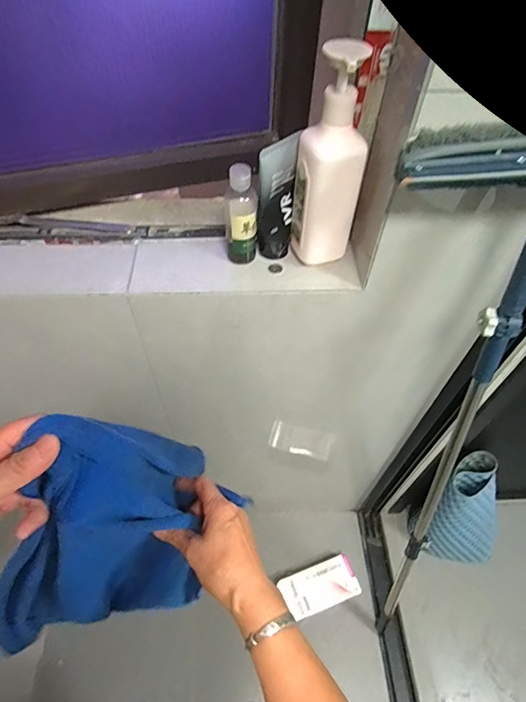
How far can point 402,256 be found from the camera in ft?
1.586

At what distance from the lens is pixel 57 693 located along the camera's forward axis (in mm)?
1033

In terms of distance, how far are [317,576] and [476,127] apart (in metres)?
1.116

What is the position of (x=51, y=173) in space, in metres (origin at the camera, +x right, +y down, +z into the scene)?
(-0.304, -0.255, 0.595)

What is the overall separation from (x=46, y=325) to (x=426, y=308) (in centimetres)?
51.4

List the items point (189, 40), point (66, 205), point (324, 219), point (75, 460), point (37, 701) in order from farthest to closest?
1. point (37, 701)
2. point (189, 40)
3. point (66, 205)
4. point (324, 219)
5. point (75, 460)

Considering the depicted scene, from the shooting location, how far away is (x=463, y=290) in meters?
0.535

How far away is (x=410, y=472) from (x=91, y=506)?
2.828 feet

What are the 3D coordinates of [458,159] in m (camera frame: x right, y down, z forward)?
(0.174, -0.170, 0.367)

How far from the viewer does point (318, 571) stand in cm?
113.5

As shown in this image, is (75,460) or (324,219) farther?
(324,219)

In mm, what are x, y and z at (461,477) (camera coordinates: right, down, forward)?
(480, 306, 1000)

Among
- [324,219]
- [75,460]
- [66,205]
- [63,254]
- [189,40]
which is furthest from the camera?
[189,40]

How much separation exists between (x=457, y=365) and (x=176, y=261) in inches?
18.52

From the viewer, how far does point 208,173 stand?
2.168 ft

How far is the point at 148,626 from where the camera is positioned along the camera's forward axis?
1.095 m

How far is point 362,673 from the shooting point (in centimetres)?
104.9

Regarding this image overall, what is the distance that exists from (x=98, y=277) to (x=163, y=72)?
51.3cm

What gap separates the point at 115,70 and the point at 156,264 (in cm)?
46.2

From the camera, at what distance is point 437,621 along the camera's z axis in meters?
1.157

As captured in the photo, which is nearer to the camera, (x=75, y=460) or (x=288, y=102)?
(x=75, y=460)

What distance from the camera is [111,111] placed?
805mm

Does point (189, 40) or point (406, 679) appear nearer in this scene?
point (189, 40)
